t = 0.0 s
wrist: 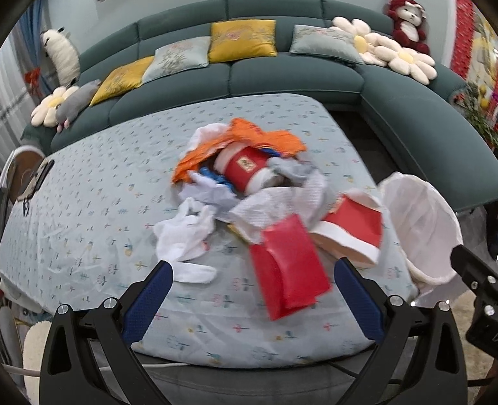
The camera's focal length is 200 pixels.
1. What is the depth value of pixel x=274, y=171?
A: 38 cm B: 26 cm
B
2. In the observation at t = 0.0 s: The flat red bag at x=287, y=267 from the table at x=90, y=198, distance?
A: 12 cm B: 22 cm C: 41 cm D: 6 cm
C
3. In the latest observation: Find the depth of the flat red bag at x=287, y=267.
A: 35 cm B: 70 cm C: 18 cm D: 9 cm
C
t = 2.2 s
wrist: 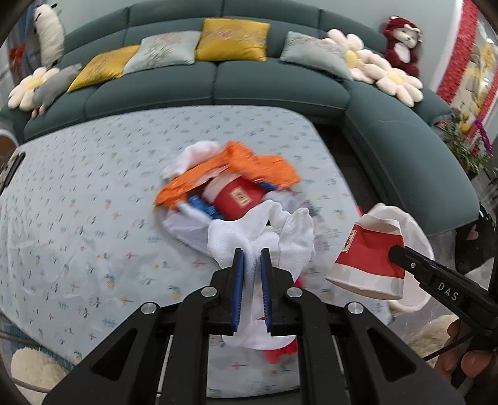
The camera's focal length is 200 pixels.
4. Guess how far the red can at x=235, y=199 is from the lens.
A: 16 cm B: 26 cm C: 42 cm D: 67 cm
B
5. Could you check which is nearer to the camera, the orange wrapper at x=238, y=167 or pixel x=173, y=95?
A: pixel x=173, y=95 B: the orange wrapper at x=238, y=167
B
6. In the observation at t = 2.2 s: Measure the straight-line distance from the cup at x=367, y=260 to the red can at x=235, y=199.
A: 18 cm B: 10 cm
A
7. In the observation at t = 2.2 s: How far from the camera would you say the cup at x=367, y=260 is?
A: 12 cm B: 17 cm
B
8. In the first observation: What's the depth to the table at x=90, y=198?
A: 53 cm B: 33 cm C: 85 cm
B
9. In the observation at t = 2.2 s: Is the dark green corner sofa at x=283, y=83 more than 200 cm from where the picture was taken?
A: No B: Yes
A
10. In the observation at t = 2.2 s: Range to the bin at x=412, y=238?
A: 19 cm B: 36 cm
B
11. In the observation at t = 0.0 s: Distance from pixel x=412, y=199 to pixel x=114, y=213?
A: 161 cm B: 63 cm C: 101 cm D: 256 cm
B
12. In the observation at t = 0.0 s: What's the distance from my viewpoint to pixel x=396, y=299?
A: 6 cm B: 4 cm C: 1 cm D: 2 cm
A
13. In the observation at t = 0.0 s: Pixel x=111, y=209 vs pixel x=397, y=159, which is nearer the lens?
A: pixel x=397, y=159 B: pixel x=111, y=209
B
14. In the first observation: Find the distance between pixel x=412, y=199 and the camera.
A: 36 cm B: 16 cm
A
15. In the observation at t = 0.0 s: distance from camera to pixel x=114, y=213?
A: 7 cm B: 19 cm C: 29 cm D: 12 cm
C
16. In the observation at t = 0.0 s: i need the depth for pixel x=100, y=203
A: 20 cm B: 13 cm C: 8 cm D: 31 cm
D
